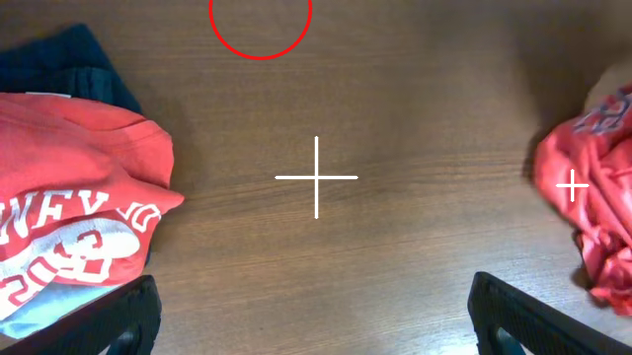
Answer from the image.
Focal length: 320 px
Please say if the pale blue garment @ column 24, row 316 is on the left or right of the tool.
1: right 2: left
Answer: 2
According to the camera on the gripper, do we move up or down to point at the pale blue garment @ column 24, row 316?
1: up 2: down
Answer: 2
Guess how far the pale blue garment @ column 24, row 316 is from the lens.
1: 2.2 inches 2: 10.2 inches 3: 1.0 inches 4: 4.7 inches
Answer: 2
